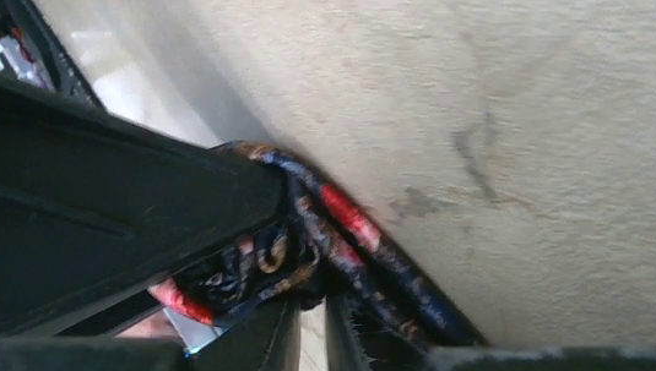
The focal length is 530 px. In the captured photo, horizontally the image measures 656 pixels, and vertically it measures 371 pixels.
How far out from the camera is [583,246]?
0.232 ft

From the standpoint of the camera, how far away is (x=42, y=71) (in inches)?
17.51

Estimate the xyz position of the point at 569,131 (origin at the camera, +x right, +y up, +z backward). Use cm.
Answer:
(2.8, 0.6, -6.2)

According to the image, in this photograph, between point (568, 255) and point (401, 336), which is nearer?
point (568, 255)

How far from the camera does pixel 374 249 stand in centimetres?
11.4

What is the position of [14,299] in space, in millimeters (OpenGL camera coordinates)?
(-65, -24, -110)

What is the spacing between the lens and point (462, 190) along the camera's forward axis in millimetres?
85

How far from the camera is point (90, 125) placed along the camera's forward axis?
11.9 centimetres

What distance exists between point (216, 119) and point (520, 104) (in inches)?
4.74

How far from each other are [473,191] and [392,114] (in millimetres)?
19

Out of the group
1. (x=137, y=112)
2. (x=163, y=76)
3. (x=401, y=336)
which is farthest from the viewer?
(x=137, y=112)

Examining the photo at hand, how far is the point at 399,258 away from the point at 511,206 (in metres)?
0.037

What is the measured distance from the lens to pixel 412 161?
3.63 inches

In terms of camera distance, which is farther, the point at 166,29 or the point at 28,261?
the point at 166,29

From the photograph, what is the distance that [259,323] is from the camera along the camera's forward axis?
10.6cm

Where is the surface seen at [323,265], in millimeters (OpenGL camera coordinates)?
(-1, -19, -130)

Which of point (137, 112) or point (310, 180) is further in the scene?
point (137, 112)

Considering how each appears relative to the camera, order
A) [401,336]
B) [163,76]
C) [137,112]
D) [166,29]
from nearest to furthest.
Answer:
[401,336]
[166,29]
[163,76]
[137,112]

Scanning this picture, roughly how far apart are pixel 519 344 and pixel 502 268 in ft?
0.058

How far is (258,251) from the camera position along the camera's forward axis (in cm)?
12.9

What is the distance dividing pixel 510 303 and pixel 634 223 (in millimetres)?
33

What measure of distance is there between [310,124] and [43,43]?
0.388m

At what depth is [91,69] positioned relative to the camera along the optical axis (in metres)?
0.333
